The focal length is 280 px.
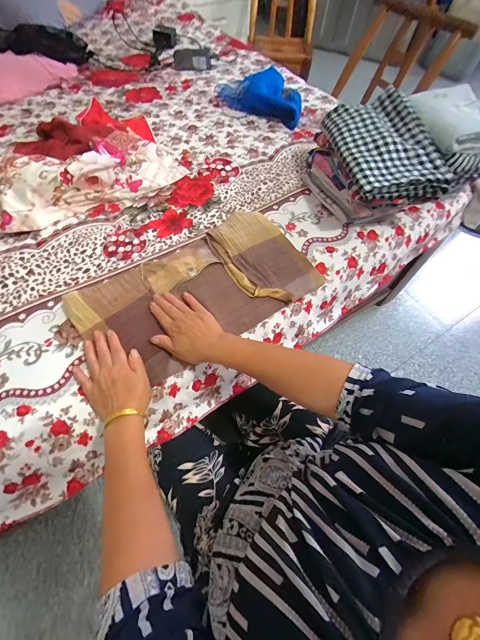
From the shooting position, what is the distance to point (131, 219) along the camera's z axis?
0.603 m

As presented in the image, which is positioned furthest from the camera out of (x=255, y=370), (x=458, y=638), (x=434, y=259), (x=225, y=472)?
(x=434, y=259)

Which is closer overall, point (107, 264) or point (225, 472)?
point (225, 472)

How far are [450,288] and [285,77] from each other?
1353 mm

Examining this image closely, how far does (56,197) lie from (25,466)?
498 mm

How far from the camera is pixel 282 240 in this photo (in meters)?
0.553

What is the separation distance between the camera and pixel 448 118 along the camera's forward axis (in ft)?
1.789

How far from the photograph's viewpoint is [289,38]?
1389 millimetres

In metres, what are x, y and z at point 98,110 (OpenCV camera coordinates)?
(-0.405, -0.601, 0.806)

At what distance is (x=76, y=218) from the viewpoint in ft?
1.956

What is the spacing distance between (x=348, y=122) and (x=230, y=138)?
0.328 meters

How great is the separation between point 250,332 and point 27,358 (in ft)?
1.182

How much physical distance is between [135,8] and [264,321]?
1.491 meters

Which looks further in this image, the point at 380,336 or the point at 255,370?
the point at 380,336

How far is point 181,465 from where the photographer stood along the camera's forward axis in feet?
1.472

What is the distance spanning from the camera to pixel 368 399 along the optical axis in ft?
1.039

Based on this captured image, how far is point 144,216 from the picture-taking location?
609mm

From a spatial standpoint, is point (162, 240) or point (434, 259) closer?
point (162, 240)

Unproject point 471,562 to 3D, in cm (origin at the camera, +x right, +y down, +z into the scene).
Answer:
(13.2, 13.8, 16.1)

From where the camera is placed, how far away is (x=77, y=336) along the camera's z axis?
0.463 meters

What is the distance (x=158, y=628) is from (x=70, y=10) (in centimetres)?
167.0

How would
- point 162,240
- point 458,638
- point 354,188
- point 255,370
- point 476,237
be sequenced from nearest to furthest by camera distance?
1. point 458,638
2. point 255,370
3. point 354,188
4. point 162,240
5. point 476,237

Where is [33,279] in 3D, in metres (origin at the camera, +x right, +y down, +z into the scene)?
(-0.377, -0.073, 0.514)
